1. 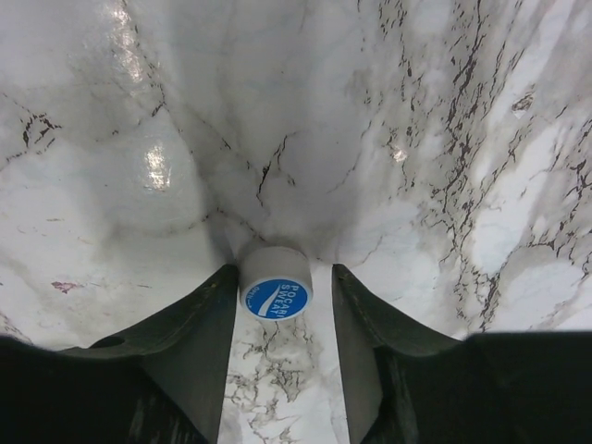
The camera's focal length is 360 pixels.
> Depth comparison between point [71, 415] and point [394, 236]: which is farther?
Point [394, 236]
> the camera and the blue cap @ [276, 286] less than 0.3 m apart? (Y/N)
Y
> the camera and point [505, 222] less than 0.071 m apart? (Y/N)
N
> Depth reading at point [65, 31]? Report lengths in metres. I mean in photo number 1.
0.091 m
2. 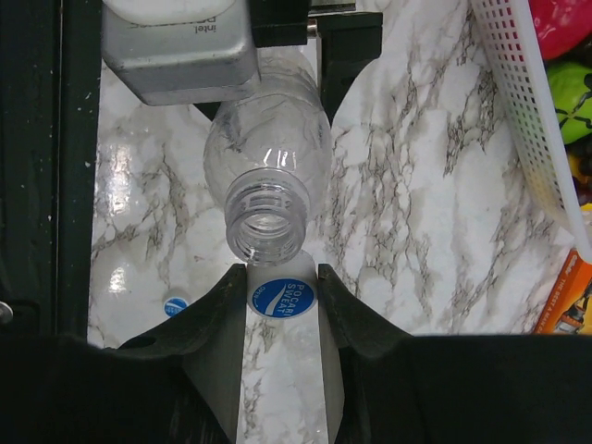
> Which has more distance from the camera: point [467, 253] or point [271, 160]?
Point [467, 253]
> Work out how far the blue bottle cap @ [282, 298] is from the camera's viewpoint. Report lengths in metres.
0.143 m
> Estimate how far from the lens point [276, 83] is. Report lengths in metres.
0.153 m
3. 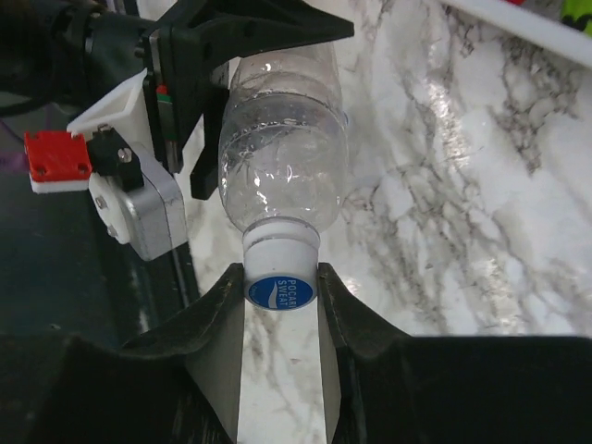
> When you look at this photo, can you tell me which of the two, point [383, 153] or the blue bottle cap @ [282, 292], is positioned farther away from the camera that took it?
Point [383, 153]
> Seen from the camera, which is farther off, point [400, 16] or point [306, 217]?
Point [400, 16]
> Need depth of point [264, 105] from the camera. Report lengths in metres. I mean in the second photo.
0.144 m
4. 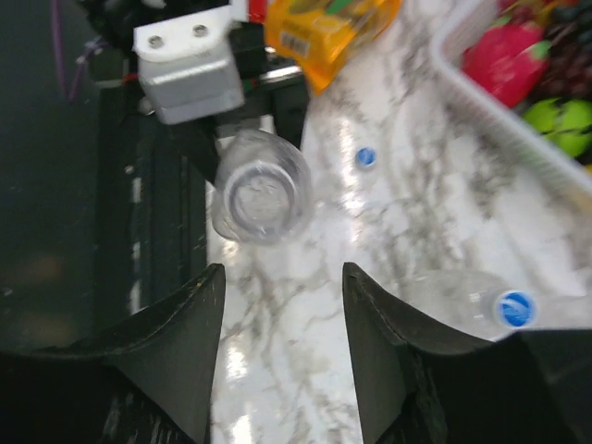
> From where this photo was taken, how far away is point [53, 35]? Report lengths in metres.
0.572 m
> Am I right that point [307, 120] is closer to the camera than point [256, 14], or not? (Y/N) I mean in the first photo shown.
N
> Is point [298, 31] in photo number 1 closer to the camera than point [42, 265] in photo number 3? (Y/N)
Y
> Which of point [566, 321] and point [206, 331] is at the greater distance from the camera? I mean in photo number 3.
Point [566, 321]
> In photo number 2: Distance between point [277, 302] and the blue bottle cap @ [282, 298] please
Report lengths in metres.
0.004 m
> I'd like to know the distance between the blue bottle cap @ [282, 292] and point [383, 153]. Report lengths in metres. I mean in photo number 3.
0.282 m
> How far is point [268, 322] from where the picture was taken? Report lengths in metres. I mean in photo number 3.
0.087 m
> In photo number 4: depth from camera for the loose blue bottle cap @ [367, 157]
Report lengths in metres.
0.490 m
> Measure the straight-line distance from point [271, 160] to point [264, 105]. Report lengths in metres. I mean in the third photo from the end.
0.024 m
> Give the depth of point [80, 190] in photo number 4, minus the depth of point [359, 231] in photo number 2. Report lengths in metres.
0.091 m
